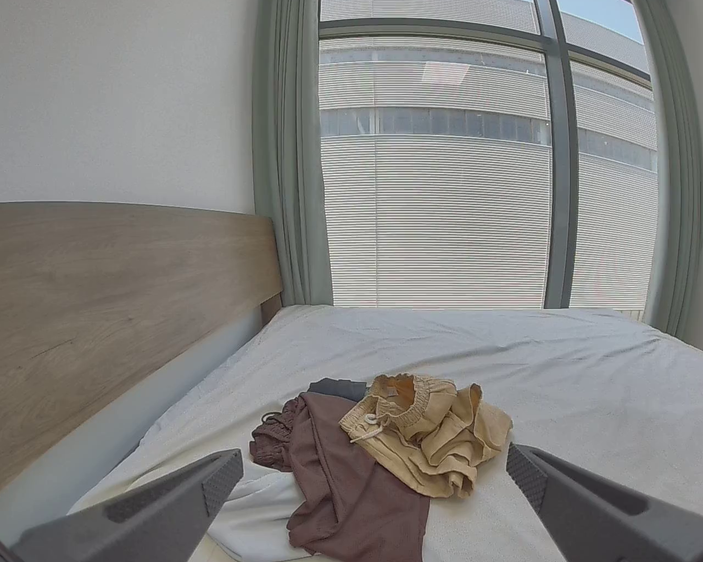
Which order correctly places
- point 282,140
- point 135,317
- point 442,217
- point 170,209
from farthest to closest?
point 442,217, point 282,140, point 170,209, point 135,317

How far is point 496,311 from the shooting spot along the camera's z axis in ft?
4.512

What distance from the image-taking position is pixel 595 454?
37.4 cm

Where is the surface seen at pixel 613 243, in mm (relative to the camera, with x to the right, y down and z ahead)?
(1607, -271, 1358)

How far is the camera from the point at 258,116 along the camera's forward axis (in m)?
1.354

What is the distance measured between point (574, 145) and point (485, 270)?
917 mm

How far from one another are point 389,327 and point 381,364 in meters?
0.355

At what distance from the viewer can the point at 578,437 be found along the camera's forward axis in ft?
1.403

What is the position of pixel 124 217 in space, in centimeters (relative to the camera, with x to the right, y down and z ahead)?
(-51.2, -15.5, 54.8)

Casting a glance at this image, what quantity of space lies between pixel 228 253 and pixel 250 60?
3.594 feet

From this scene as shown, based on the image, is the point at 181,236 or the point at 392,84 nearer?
the point at 181,236

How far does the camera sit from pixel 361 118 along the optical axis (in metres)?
1.496

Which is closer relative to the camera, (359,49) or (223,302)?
(223,302)

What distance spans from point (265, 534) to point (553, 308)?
1792mm

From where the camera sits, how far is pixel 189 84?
0.807 metres

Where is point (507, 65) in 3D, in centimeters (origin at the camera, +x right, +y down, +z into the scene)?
(90.6, -132.8, 135.9)

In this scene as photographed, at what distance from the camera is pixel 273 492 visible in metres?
0.317

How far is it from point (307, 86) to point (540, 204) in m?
1.441

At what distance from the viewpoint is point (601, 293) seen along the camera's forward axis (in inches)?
55.39

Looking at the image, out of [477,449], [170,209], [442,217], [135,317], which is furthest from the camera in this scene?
[442,217]

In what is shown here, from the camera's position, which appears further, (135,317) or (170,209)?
(170,209)

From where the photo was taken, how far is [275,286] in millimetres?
1432

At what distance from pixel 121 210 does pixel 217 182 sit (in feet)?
1.869
